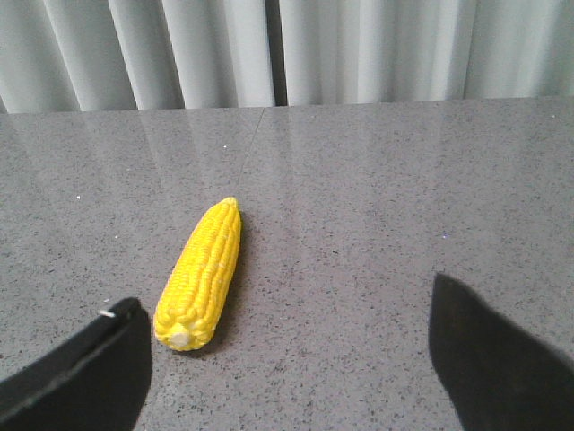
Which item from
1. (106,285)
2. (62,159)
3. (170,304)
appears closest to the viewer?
(170,304)

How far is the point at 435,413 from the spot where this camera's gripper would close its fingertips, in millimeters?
222

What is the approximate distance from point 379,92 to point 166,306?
52.8cm

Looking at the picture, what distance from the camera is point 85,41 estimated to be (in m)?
0.720

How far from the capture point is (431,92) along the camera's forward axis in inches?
27.68

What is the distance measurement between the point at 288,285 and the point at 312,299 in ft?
0.089

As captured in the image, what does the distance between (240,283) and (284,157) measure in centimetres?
23.3

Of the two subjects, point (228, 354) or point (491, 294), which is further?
point (491, 294)

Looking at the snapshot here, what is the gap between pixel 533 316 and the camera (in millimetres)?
345

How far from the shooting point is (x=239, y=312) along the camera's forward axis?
37.1cm

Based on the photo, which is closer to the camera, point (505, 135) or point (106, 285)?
point (106, 285)

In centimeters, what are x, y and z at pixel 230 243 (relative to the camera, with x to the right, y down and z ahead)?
(-4.7, 3.4, 39.1)

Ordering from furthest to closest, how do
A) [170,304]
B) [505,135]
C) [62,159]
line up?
[62,159], [505,135], [170,304]

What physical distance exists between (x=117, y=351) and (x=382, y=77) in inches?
26.67

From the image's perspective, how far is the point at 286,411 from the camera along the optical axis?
29.8 cm

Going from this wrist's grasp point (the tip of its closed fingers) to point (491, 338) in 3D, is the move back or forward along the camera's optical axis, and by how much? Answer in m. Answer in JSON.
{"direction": "back", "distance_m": 0.029}

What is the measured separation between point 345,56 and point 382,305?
1.496ft

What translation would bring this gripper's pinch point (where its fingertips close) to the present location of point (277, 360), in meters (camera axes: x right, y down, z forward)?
(-0.008, 0.084, 0.214)

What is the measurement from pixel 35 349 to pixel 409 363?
0.951ft

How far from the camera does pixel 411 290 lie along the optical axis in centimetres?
37.7

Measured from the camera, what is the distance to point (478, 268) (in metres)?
0.392

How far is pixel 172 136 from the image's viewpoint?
665 millimetres

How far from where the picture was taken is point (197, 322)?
319 mm

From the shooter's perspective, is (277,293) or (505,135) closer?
(277,293)

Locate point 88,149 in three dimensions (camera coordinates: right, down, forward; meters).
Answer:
(-0.286, -0.081, 0.650)

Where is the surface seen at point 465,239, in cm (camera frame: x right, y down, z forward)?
(17.3, 3.3, 42.4)

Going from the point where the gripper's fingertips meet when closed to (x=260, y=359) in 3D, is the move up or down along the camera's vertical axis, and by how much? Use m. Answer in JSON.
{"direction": "down", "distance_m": 0.084}
